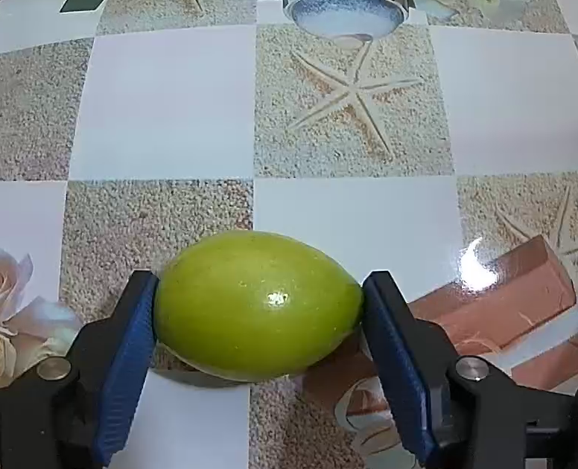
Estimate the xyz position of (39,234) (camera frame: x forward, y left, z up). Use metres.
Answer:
(0.145, 0.088, -0.002)

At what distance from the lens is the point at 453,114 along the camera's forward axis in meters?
0.15

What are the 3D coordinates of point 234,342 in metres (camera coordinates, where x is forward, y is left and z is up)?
(0.104, 0.012, -0.025)

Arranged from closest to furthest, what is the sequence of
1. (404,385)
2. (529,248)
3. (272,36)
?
(404,385), (529,248), (272,36)

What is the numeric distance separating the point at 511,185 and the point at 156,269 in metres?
0.12

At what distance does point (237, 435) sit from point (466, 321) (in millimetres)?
77

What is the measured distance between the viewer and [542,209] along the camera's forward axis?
138 millimetres

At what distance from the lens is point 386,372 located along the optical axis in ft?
0.32

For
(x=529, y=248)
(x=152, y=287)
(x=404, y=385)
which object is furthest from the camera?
(x=529, y=248)

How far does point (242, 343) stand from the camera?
0.341ft

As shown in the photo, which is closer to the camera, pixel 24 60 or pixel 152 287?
pixel 152 287

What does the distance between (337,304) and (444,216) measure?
52 mm

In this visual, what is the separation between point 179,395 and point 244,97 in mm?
101

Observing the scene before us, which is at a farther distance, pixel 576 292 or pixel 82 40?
pixel 82 40

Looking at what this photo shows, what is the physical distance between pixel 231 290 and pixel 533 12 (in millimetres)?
167

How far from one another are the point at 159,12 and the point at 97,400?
151 mm

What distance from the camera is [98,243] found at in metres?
0.14

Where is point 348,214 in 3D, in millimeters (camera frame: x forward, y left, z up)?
(142, -18, 6)

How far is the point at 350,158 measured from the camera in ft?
0.48

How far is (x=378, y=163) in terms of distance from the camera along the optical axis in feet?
0.48

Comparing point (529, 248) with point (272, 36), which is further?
point (272, 36)

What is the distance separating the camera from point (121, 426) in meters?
0.08

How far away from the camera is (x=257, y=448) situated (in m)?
0.13
